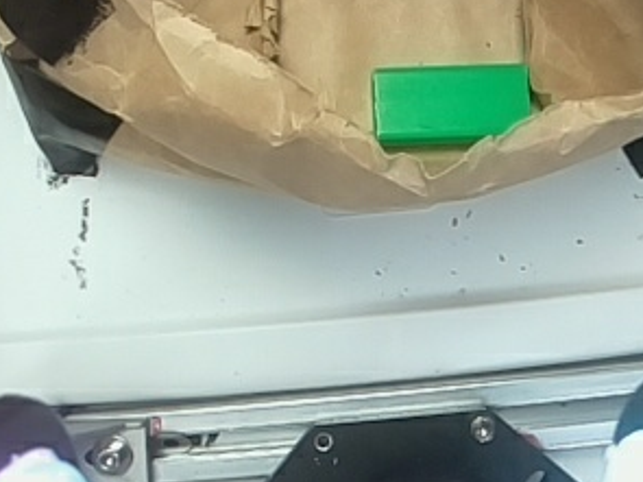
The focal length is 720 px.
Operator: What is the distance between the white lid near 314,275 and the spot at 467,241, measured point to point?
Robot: 2.5 inches
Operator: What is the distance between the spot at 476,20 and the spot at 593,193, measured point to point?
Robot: 3.4 inches
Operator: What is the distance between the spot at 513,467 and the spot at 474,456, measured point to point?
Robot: 0.6 inches
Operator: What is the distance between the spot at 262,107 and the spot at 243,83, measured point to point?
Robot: 0.3 inches
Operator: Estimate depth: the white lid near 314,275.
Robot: 11.4 inches
